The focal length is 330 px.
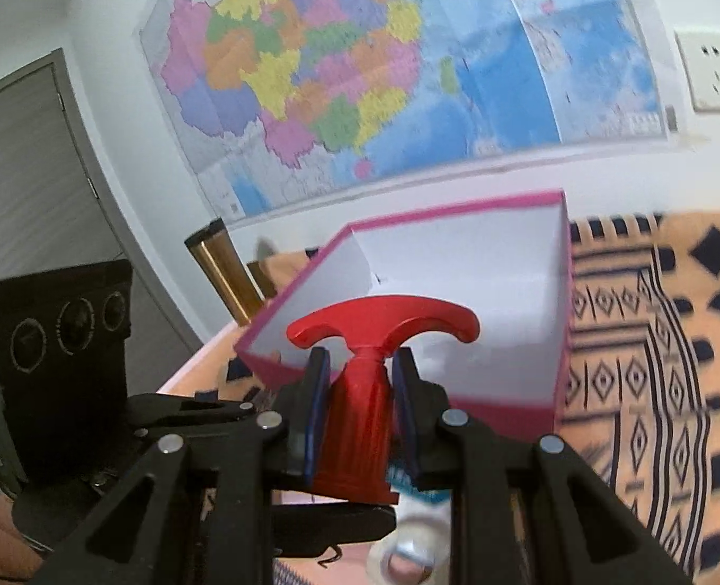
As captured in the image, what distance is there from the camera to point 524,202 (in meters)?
0.295

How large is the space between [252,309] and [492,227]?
44.7 centimetres

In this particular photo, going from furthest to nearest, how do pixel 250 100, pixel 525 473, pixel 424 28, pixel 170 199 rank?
1. pixel 170 199
2. pixel 250 100
3. pixel 424 28
4. pixel 525 473

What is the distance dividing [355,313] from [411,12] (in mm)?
354

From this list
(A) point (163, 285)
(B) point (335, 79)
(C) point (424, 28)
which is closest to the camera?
(C) point (424, 28)

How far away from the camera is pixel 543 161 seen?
303mm

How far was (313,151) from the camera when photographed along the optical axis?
0.475 m

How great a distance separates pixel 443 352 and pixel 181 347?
143.5 centimetres

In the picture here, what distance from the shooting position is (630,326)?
9.17 inches

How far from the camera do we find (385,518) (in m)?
0.085

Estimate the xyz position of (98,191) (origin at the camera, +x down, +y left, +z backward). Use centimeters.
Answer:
(-42.6, 115.5, -104.3)

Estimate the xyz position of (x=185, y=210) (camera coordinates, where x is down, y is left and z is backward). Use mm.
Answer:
(-241, 522, -853)

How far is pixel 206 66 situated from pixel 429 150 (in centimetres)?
47.1

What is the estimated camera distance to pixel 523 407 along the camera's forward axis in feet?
0.442

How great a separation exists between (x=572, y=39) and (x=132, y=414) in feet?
1.480

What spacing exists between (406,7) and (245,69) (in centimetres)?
30.6

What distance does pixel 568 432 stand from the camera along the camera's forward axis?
19.6cm

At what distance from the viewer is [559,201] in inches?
10.67

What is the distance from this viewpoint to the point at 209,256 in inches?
20.61

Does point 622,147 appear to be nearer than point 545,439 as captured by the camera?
No

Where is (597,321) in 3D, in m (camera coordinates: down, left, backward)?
(0.032, -0.235, -0.260)

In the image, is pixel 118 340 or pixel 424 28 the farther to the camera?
pixel 424 28

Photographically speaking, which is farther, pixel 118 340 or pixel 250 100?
pixel 250 100
